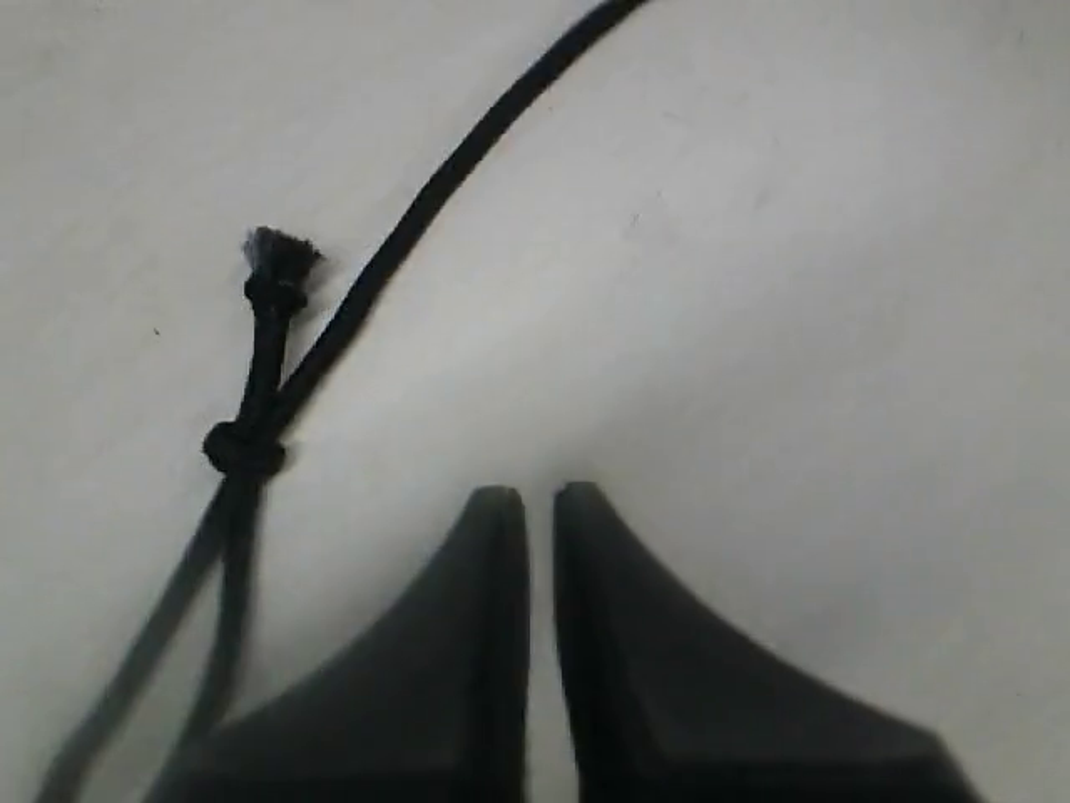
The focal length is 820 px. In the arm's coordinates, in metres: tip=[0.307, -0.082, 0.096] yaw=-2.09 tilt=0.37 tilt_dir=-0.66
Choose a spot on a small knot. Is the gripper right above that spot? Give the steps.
Small knot: pixel (231, 452)
Spot straight below the gripper: (515, 477)
Error right in the image ~ -0.076 m
Error up in the image ~ 0.008 m
Image right, in the arm's axes = (cos(yaw), sin(yaw)) = (cos(-2.09), sin(-2.09)) = (-0.496, -0.868)
Image up, in the arm's axes = (-sin(yaw), cos(yaw)) = (0.868, -0.496)
Move = error right * image right + error up * image up = -0.076 * (-0.496, -0.868) + 0.008 * (0.868, -0.496) = (0.045, 0.062) m
New position = tip + move = (0.307, -0.082) + (0.045, 0.062) = (0.352, -0.020) m
Length of the move = sqrt(0.045**2 + 0.062**2) = 0.077 m
Lined up (within 0.02 m)? 0.077 >= 0.02, so no
